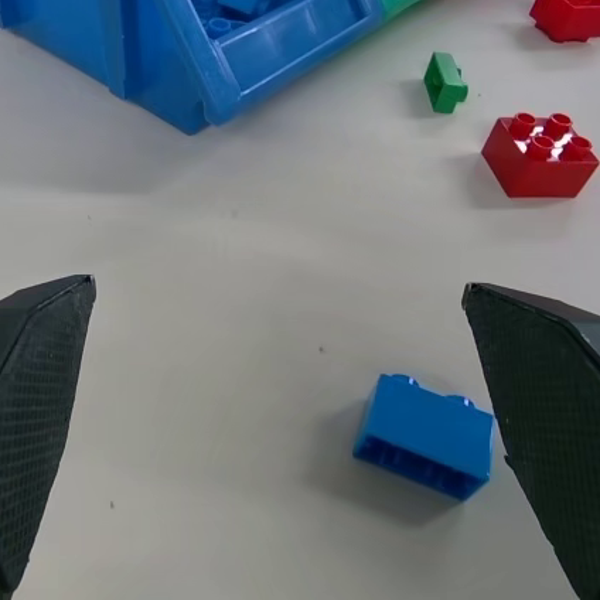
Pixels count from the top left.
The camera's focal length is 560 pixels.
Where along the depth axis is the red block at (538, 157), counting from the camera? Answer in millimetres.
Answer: 217
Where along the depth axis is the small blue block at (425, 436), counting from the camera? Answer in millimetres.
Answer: 141
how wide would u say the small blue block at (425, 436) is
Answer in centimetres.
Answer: 2.3
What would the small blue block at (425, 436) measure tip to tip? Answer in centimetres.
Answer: 3.2
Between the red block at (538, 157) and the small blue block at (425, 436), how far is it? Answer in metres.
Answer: 0.134
